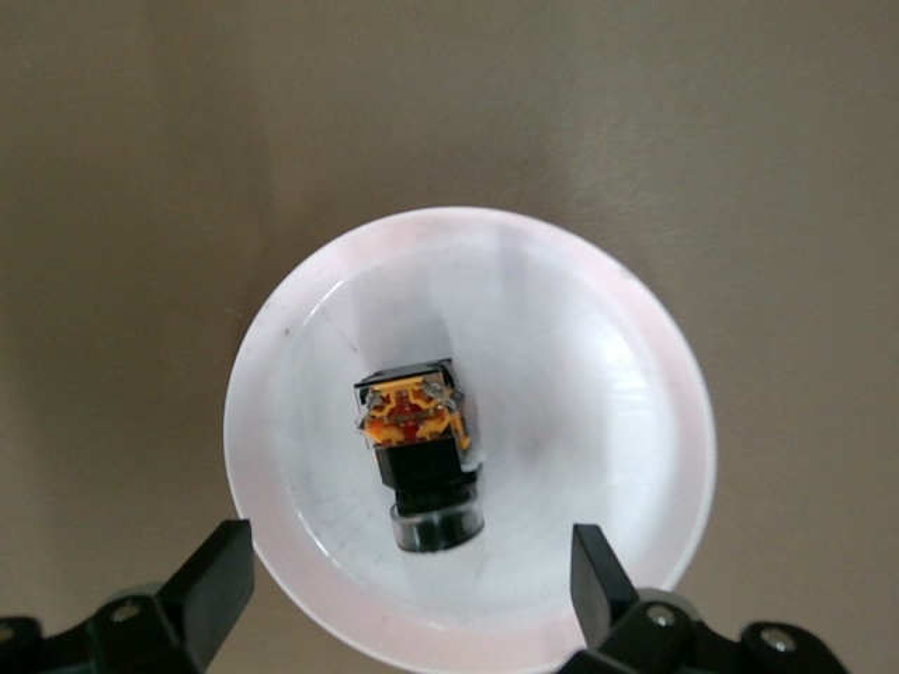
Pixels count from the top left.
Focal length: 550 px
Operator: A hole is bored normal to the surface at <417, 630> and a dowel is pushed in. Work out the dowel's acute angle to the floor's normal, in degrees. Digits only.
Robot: 37
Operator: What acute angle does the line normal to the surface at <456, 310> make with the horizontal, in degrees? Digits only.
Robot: 85
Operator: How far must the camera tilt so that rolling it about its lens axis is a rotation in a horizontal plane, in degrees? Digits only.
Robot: 12
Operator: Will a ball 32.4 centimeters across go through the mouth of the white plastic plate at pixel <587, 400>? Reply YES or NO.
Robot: NO
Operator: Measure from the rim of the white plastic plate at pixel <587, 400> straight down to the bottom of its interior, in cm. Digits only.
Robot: 1.4
